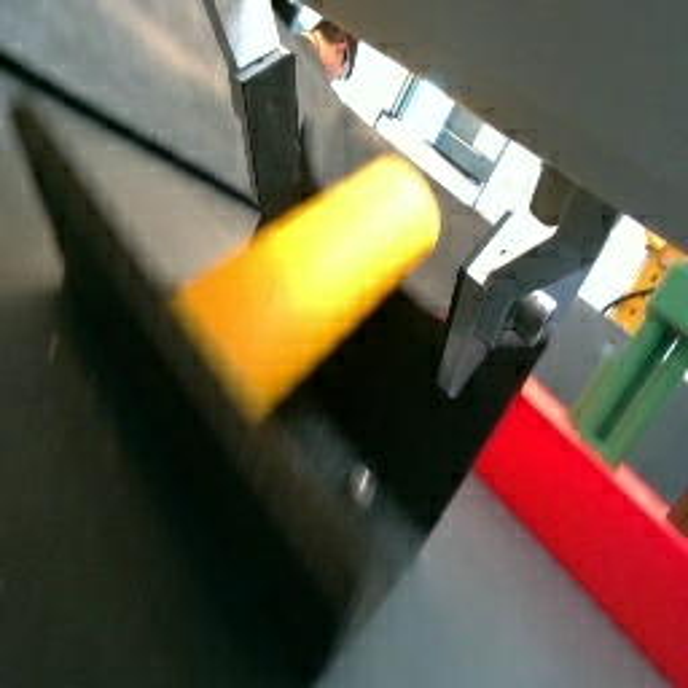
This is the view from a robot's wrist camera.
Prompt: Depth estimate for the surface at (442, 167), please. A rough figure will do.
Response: It's 240 centimeters away.

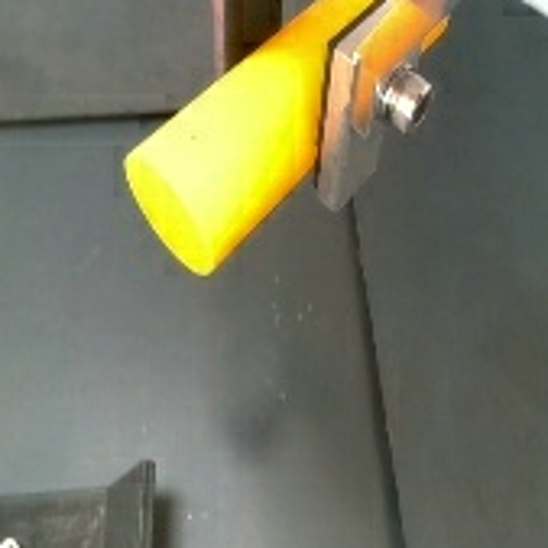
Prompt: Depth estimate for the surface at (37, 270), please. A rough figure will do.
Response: It's 33 centimeters away.

